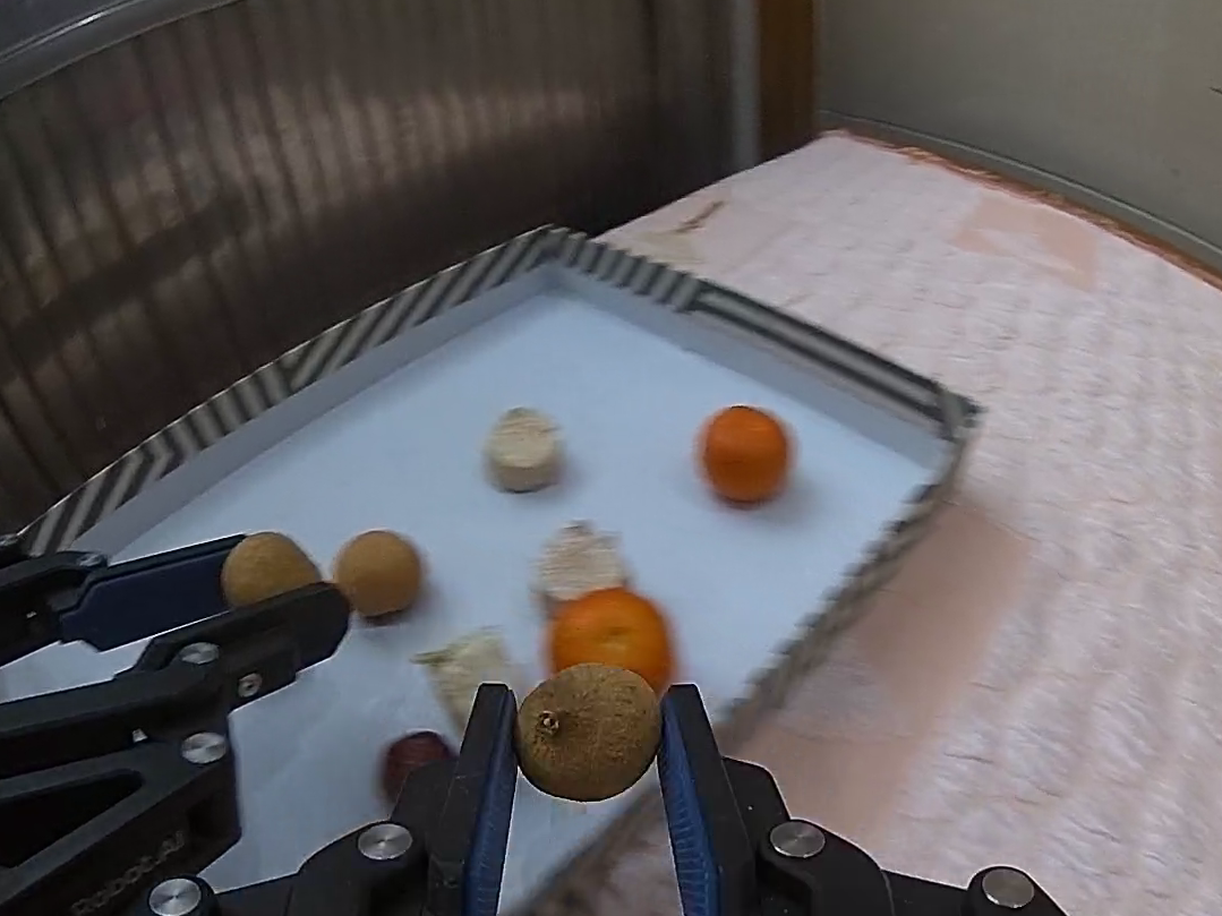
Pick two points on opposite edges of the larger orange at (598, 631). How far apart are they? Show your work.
True size ≈ 3.1 cm
Edges: (552, 622), (672, 647)
Size in the image = sqrt((672 - 552)^2 + (647 - 622)^2) = 123 px
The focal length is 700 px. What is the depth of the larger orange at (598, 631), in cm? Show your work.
Distance = focal length * true size / size in the image = 700 * 3.1 / 123 = 17.6 cm
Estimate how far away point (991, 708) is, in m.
0.170
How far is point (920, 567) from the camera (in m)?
0.207
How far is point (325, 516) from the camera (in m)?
0.247
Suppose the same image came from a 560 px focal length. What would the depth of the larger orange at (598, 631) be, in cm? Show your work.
Distance = focal length * true size / size in the image = 560 * 3.1 / 123 = 14.1 cm
